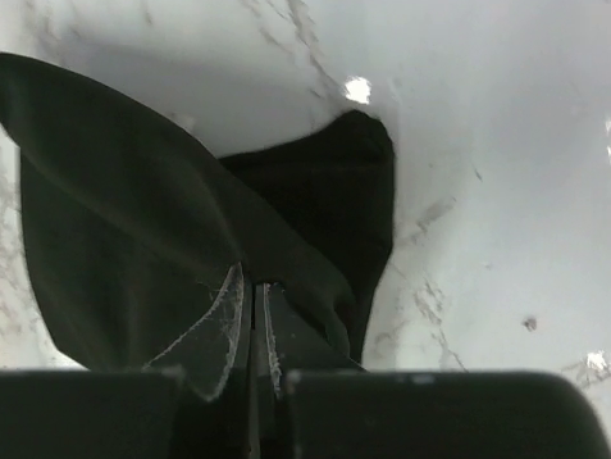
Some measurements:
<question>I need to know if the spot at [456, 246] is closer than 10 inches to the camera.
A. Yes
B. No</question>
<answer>A. Yes</answer>
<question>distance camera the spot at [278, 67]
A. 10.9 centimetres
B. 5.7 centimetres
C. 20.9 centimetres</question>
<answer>C. 20.9 centimetres</answer>
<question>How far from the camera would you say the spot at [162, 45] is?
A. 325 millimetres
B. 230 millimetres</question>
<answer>B. 230 millimetres</answer>
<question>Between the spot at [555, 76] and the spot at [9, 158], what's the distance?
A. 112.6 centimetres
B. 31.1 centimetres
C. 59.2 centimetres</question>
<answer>B. 31.1 centimetres</answer>
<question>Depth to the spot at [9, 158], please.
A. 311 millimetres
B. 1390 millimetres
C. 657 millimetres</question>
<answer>A. 311 millimetres</answer>
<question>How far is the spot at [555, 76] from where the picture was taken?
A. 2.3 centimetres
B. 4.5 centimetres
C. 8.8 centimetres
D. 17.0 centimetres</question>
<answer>D. 17.0 centimetres</answer>
